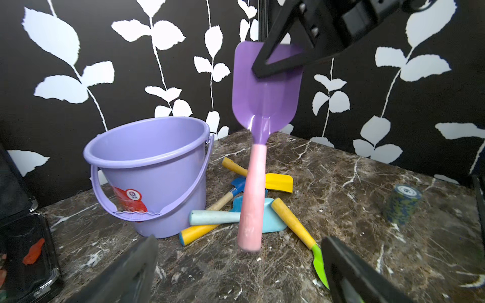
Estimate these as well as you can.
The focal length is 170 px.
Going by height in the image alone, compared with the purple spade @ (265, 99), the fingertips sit lower.
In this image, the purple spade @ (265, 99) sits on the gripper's right.
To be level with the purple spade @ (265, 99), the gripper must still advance 5 inches.
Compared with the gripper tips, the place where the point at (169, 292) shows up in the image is lower.
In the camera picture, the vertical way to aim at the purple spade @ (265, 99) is up.
